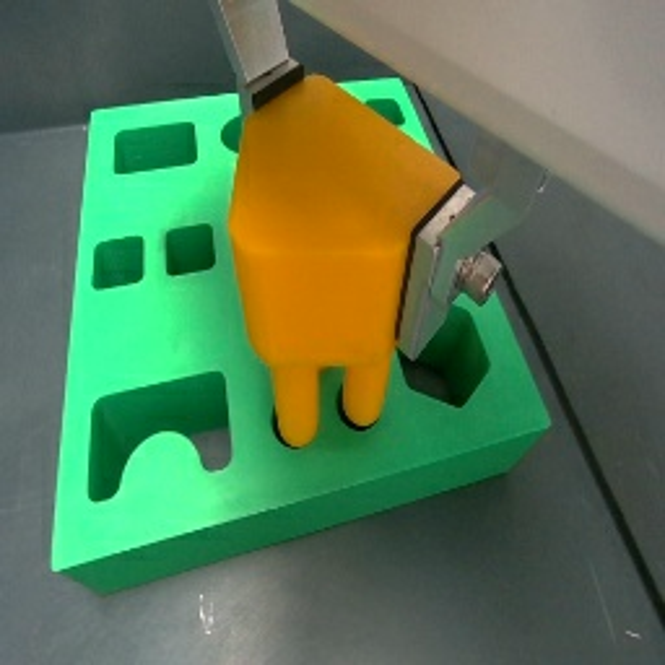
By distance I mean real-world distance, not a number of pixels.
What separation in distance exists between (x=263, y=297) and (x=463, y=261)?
61mm

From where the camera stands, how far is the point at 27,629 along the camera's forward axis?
191 millimetres

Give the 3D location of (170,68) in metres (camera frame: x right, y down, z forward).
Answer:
(-0.132, -0.168, 0.342)

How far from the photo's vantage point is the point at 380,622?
7.99 inches

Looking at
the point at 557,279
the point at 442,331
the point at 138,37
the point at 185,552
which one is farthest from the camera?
the point at 138,37

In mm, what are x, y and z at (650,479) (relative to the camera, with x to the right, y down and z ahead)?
(179, 61, 221)

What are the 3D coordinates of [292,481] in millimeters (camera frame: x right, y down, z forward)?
(-14, 50, 180)

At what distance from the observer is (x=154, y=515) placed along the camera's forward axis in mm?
170

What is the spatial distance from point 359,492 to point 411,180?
112 millimetres

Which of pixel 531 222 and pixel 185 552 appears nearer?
pixel 185 552

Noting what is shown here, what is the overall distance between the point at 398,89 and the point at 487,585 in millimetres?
263

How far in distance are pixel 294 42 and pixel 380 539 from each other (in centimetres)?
31.1

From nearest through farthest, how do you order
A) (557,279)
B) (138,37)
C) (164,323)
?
(164,323), (557,279), (138,37)

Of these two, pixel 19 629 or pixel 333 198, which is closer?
pixel 333 198

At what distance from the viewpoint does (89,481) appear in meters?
0.175

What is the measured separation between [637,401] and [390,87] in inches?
9.08

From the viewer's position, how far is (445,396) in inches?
10.19

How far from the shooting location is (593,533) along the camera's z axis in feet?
0.749

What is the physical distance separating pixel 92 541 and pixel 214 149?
19.0 centimetres

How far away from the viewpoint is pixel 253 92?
0.480 feet

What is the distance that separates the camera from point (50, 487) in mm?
219

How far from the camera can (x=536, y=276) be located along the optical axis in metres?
0.284
